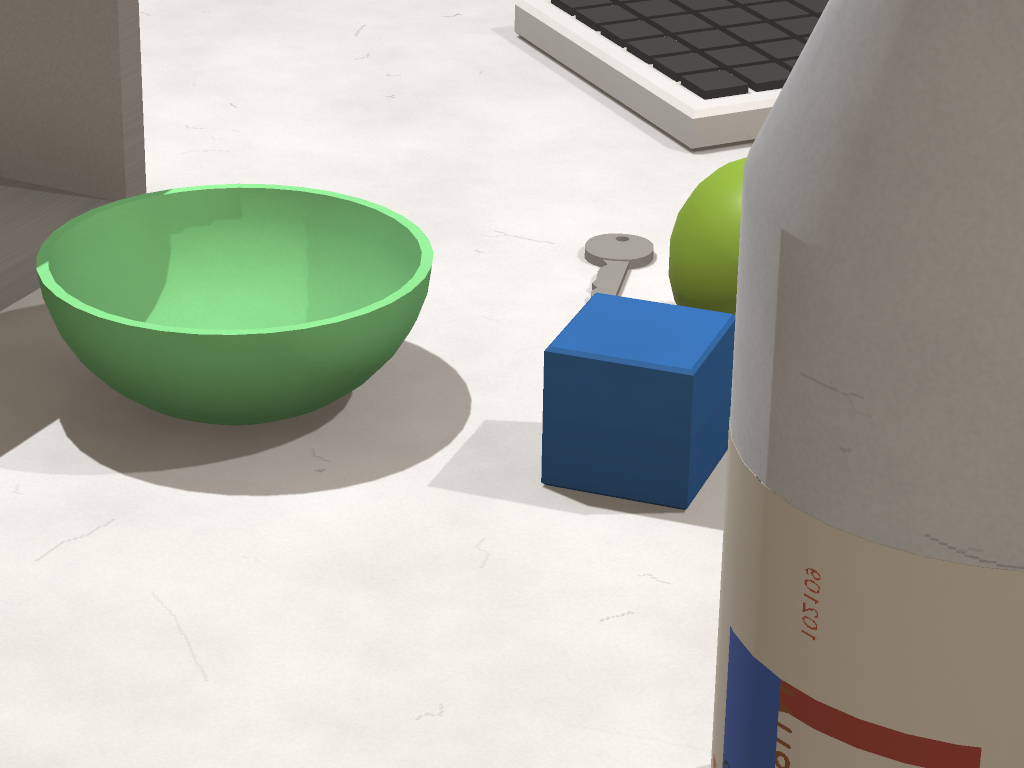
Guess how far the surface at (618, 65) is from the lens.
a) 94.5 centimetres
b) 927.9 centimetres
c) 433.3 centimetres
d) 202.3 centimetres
a)
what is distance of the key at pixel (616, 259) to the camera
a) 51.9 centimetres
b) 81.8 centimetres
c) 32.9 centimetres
b)
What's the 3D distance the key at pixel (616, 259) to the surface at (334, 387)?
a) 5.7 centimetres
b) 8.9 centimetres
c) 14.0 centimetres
c)
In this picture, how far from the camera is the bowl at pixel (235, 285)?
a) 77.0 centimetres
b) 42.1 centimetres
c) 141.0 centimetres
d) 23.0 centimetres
a)
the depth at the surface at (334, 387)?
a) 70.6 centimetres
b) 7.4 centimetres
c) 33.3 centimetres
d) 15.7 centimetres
a)
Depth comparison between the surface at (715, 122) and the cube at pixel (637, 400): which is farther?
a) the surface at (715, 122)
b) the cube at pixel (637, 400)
a)
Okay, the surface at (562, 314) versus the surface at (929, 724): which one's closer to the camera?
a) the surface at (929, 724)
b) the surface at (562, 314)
a)
